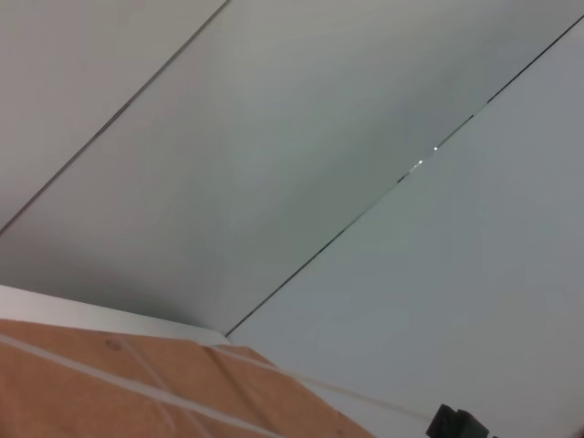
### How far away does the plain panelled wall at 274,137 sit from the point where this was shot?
Roughly 68.5 centimeters from the viewpoint.

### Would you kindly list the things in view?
Grey panels, a brown surface with pale lines, a white strip, a small black object

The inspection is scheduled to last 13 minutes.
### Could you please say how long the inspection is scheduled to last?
13 minutes

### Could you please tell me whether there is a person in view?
No, there is no person in view.

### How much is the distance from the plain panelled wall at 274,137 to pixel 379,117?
My estimate is 14.8 centimeters.

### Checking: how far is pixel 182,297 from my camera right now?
About 77.9 centimeters from the camera.

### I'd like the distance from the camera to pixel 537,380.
I'd say 67.0 centimeters.

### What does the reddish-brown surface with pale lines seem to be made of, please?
Possibly tile

